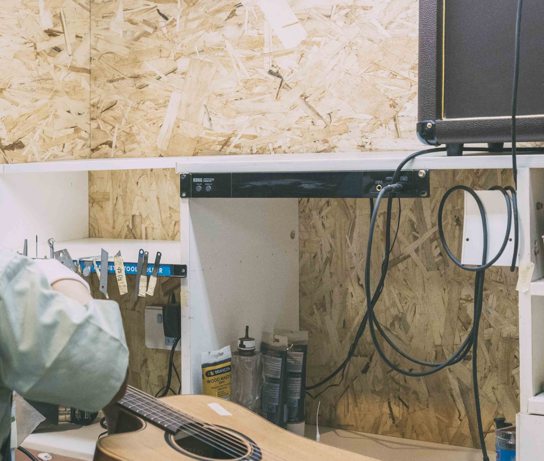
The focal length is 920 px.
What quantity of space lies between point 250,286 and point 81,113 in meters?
0.81

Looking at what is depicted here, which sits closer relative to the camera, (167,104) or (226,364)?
(226,364)

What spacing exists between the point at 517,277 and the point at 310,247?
21.7 inches

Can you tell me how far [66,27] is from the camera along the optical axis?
246cm

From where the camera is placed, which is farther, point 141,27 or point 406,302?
point 141,27

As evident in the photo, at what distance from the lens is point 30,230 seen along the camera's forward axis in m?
2.29

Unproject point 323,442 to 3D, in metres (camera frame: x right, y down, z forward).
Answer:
(0.12, 0.48, 2.04)

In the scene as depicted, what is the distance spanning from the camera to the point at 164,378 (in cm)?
235

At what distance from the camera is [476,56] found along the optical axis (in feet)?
4.89

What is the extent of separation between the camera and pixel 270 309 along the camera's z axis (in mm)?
2069

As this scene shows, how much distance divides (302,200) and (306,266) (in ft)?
0.52

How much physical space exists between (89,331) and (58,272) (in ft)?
0.64

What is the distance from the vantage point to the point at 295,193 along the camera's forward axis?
1711mm

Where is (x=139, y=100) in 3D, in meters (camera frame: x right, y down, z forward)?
(-0.35, -0.34, 2.44)

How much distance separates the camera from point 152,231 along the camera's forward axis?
2417mm

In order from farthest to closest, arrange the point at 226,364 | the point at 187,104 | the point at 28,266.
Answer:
the point at 187,104
the point at 226,364
the point at 28,266

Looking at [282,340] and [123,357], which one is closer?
[123,357]

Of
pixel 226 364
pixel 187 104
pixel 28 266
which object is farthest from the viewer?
pixel 187 104

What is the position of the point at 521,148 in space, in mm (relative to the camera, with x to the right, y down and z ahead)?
(427, -140, 1573)

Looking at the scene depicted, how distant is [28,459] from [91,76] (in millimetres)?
1069

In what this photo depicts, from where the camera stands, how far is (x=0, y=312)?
1126 millimetres

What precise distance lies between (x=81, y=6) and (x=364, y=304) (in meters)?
1.12

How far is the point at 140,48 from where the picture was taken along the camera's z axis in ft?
7.96
